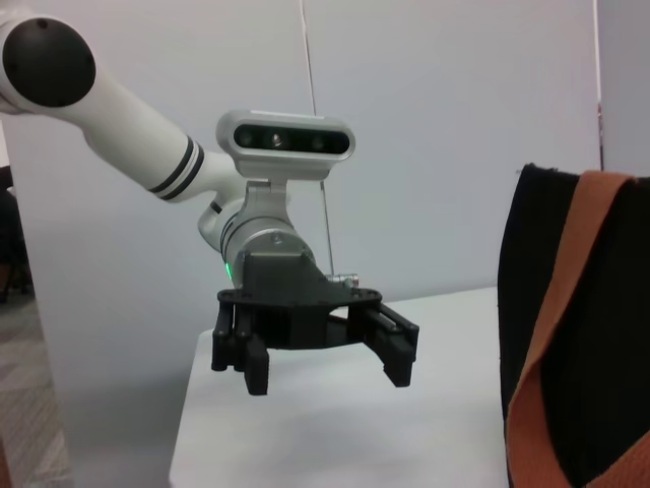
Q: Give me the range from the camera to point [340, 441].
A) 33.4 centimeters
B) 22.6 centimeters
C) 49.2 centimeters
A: C
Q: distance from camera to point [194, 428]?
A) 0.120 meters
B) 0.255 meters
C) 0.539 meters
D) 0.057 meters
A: C
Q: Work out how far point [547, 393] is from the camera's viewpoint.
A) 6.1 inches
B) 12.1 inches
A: B
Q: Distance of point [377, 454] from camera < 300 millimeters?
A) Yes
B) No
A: B
